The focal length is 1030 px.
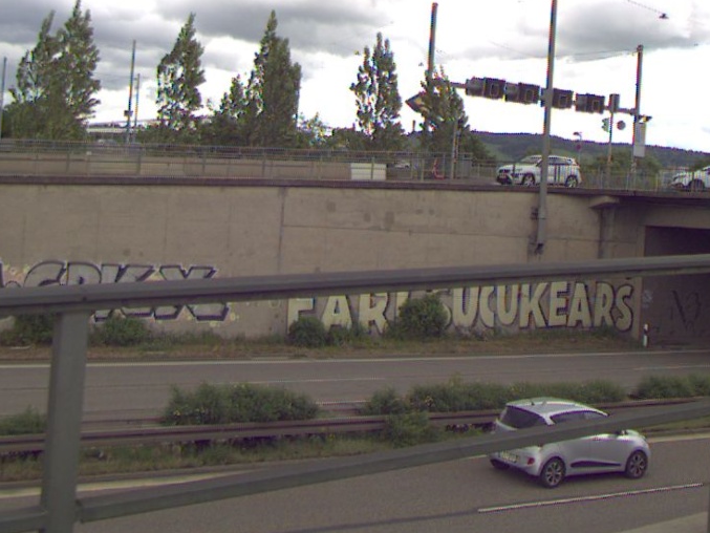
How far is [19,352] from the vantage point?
31.0m

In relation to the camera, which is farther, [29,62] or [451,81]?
[451,81]

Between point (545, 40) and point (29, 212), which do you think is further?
point (545, 40)

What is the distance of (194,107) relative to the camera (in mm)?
58845

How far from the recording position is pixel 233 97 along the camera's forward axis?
209 ft

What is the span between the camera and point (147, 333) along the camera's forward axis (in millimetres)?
35234

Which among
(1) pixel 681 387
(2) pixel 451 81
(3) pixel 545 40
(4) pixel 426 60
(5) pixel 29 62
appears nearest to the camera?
(1) pixel 681 387

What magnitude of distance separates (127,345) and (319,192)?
10.2 m

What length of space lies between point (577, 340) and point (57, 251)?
22.0 meters

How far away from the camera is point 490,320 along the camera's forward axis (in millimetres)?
45053

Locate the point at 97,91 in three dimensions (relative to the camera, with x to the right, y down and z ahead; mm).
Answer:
(-11526, -7435, 45022)

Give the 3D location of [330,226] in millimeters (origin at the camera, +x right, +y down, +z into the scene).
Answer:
(-980, -1525, 40234)

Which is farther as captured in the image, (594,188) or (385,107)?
(385,107)

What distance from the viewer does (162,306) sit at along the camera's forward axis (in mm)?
36341

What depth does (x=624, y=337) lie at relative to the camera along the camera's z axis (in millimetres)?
46023

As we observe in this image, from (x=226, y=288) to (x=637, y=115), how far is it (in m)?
46.5

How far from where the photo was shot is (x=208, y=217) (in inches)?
1464

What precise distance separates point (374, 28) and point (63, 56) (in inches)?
702

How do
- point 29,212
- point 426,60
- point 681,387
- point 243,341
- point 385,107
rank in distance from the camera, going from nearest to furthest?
point 681,387, point 29,212, point 243,341, point 385,107, point 426,60

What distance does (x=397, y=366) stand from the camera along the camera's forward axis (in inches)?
1340

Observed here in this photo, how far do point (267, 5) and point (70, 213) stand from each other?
2648 centimetres

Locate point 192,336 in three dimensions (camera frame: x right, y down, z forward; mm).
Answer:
(-5664, 2293, 35851)

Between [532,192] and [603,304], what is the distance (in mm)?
6918
